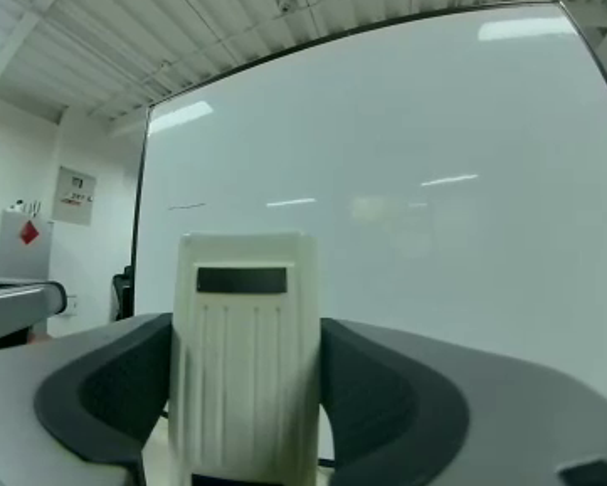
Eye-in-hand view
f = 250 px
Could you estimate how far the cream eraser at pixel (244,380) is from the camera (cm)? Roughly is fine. The camera is 8 cm from the cream eraser at pixel (244,380).
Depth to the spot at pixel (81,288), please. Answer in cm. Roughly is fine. It's roughly 201 cm from the lens.
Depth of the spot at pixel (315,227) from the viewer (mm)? Looks like 423 mm.
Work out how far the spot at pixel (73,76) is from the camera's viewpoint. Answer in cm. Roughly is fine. Depth: 131 cm.
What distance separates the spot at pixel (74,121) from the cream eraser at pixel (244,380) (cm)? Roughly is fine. Close to 318 cm.
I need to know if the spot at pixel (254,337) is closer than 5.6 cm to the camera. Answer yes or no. no
